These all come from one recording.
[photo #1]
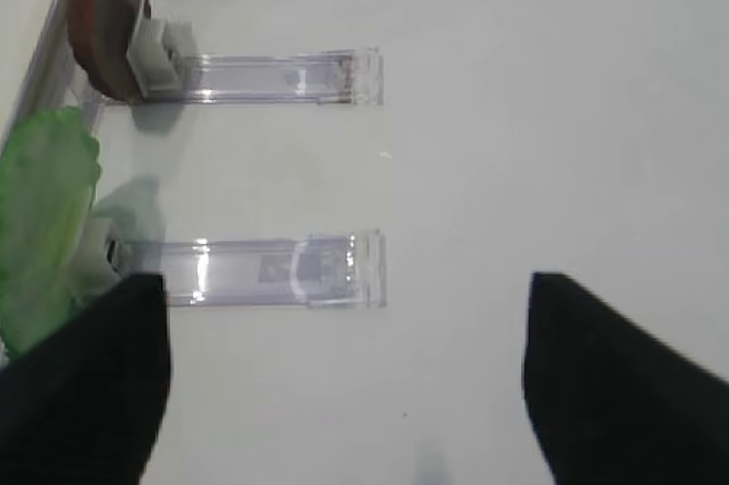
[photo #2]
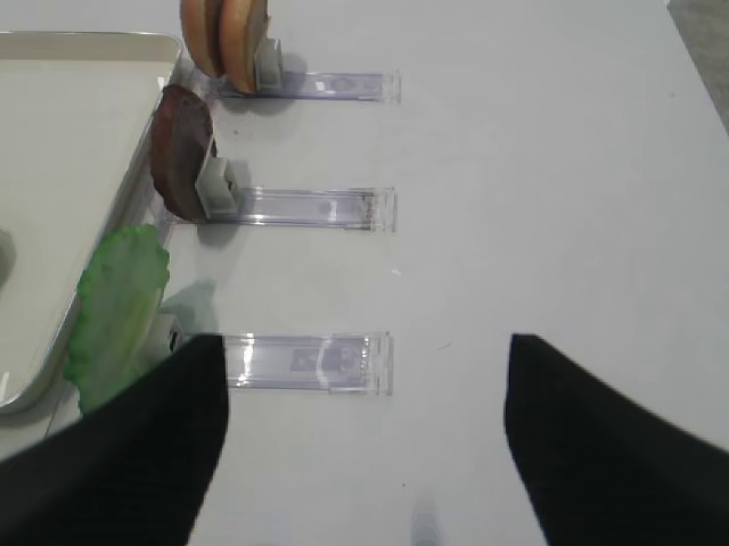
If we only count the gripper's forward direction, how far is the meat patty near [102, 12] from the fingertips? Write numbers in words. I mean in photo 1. twenty-six centimetres
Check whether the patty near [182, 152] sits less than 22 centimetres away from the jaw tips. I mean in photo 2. no
